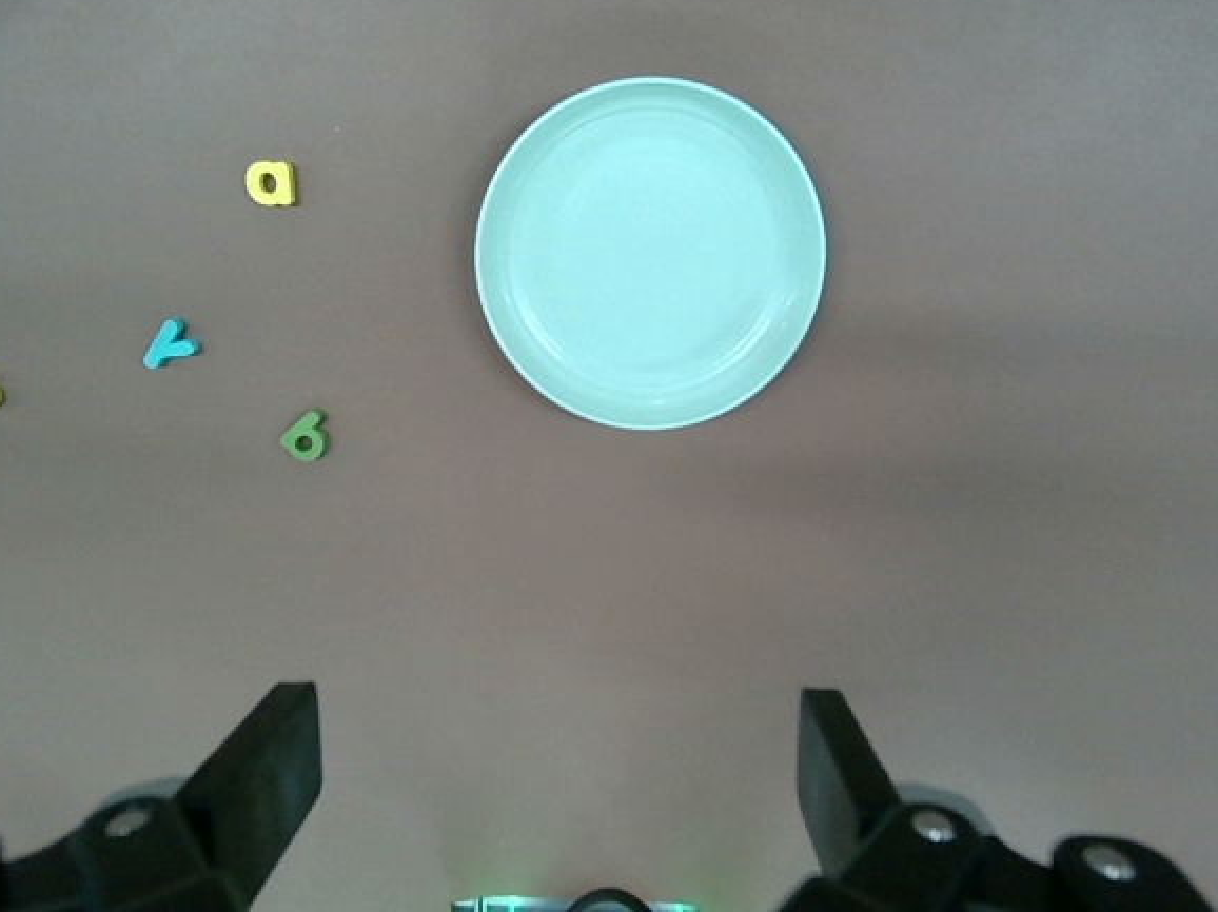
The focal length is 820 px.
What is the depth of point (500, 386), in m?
0.51
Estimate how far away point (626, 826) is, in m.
0.62
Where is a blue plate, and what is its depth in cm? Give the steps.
Pixel: (650, 239)
Edges: (650, 78), (650, 428)
Apparent size = 428 - 78 = 350 px
True size ~ 19.8 cm
Depth = focal length * true size / apparent size = 820 * 19.8 / 350 = 46.4 cm
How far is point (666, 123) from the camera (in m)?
0.45
